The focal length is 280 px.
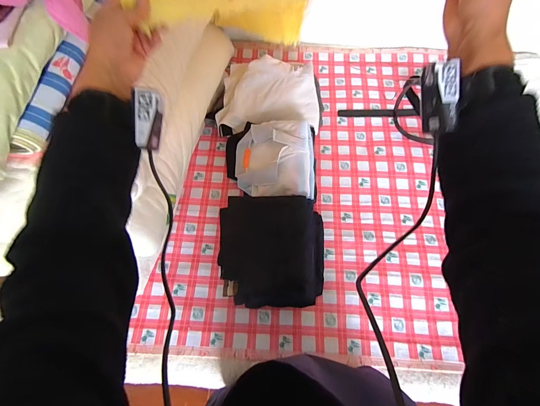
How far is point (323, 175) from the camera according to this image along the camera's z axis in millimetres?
1005

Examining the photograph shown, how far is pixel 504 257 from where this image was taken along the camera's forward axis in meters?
0.246

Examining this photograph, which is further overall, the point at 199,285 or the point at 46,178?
the point at 199,285

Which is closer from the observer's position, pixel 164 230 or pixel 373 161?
pixel 164 230

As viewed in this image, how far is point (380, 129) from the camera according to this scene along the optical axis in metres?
1.067

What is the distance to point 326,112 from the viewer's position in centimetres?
109.3

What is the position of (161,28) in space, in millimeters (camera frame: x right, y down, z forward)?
(-133, -212, 339)

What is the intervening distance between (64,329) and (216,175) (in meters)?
0.817

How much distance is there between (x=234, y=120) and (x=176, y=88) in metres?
0.296

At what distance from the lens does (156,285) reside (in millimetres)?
874

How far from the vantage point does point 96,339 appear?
9.44 inches

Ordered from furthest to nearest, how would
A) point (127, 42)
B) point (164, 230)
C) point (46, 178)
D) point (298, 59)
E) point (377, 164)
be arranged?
point (298, 59), point (377, 164), point (164, 230), point (127, 42), point (46, 178)

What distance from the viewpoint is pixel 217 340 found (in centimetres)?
80.4

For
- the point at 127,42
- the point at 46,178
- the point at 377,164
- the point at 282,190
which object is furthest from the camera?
the point at 377,164

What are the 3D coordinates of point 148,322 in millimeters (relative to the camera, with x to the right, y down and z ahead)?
(-357, 351, 821)

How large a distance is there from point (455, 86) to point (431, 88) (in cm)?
2.1

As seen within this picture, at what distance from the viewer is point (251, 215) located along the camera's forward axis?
0.758 m

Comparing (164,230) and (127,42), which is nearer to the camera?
(127,42)

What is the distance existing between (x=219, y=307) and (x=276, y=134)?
563mm

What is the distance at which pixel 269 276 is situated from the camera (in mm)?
701

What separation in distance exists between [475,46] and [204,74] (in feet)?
2.469

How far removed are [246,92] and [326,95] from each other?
339 millimetres

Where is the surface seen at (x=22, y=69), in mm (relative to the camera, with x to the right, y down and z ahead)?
(-353, -190, 397)
